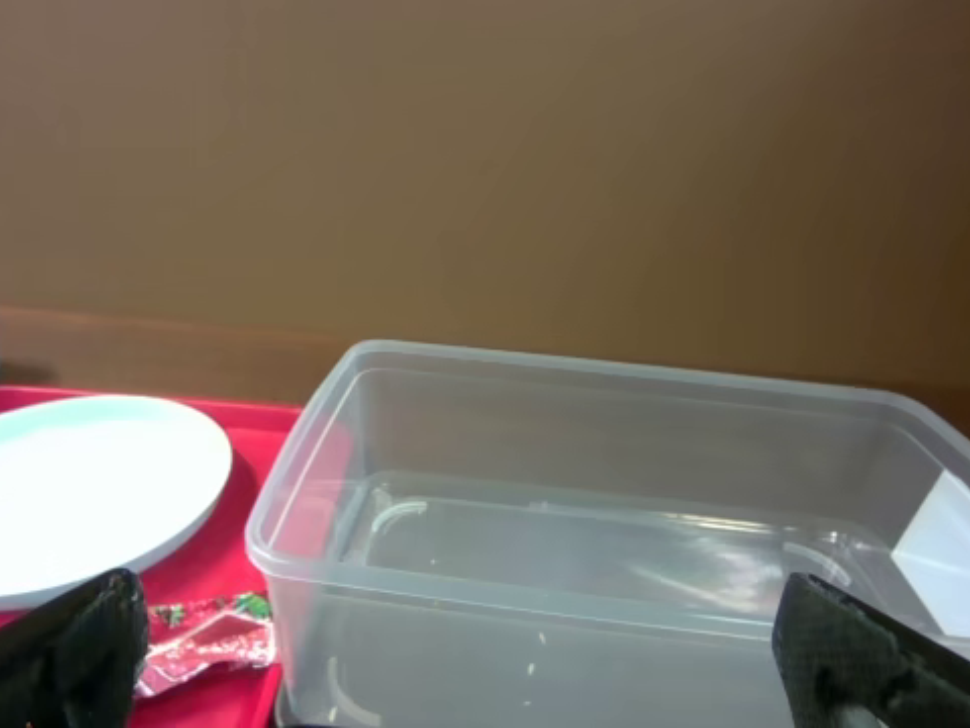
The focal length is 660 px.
Operator: Robot self-check: advance 8 centimetres in gripper direction; still short of the red tray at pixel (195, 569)?
Robot: yes
Operator: How far ahead along the tool axis is the plate at pixel (69, 488) from the TCP? Measure in centimetres. A rough figure will do.
Robot: approx. 25 centimetres
Operator: How far does the plate at pixel (69, 488) sit to either side of the jaws? Measure in centimetres. A rough figure will do.
Robot: left: 23 centimetres
Operator: How much left-right adjustment before the fingers are lined up with the red tray? Measure in centimetres. A rough figure will do.
Robot: left: 14 centimetres
